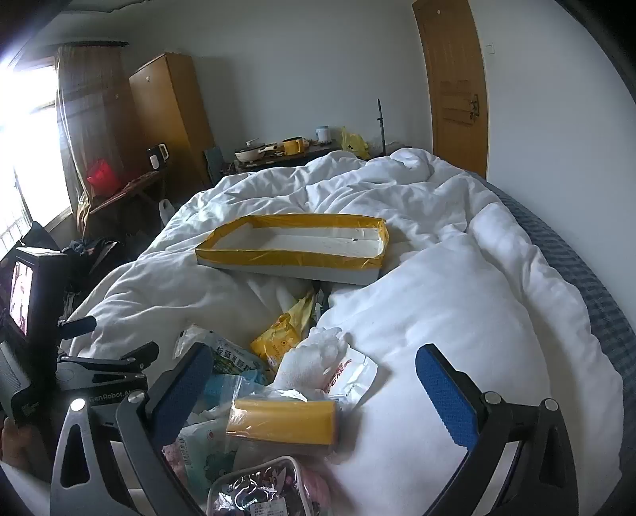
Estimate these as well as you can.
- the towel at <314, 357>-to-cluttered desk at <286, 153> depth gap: 168.2 centimetres
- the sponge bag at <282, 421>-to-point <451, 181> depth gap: 48.6 centimetres
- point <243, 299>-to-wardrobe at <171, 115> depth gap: 120.5 centimetres
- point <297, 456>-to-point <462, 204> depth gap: 45.0 centimetres
